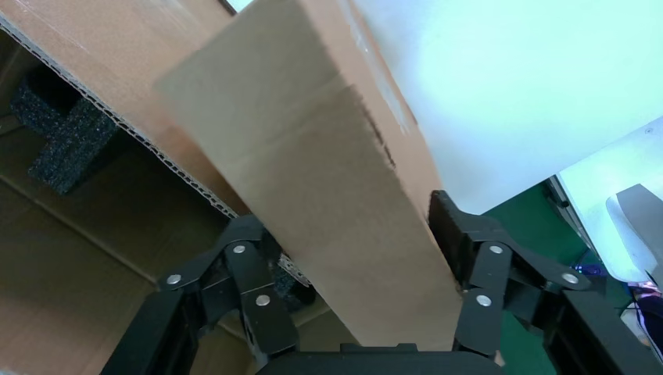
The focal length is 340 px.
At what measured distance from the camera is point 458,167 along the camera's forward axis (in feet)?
1.204

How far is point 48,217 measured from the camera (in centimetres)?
35.4

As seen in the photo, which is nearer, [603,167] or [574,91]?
[574,91]

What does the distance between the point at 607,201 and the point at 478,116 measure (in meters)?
0.706

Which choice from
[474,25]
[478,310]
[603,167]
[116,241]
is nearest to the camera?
[478,310]

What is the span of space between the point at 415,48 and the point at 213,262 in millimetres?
263

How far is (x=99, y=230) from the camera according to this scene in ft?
1.259

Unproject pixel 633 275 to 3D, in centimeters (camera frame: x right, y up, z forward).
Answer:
(81.2, -22.6, 91.0)

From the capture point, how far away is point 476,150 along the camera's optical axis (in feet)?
1.168

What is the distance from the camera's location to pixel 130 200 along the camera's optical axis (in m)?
0.411

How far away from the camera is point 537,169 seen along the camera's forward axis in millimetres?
370

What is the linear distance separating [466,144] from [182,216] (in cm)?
35.8

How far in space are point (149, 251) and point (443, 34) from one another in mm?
401

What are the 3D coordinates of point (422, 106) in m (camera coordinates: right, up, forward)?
(0.087, 0.083, 0.330)

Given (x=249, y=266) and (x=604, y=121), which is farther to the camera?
(x=604, y=121)

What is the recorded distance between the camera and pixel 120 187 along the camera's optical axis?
406 mm

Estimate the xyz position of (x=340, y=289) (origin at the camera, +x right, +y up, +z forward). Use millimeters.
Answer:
(3, -39, 135)

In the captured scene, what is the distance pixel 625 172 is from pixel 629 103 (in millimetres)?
594

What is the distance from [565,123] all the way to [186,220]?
0.453m

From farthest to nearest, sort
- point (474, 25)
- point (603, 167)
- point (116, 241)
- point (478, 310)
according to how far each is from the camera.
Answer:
1. point (603, 167)
2. point (116, 241)
3. point (474, 25)
4. point (478, 310)

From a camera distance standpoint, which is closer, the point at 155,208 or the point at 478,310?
the point at 478,310

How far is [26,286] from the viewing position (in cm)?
32.1

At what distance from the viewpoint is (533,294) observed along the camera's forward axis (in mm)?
106
